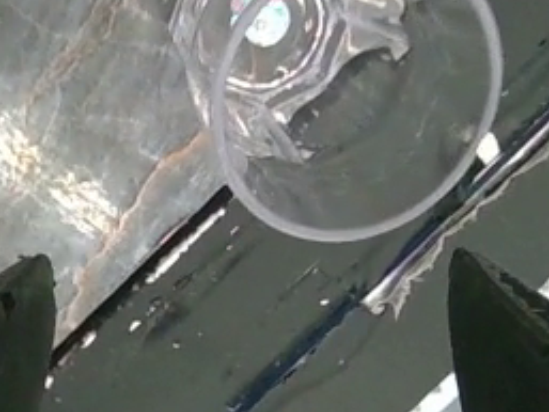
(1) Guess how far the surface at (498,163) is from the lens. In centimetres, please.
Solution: 27.4 cm
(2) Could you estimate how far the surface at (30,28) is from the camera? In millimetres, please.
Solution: 209 mm
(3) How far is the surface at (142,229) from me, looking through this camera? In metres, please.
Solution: 0.244 m
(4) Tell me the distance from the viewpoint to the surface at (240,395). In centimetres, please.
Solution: 28.0 cm
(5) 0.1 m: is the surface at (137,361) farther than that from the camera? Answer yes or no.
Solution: yes
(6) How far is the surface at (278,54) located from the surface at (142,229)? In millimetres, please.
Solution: 64 mm
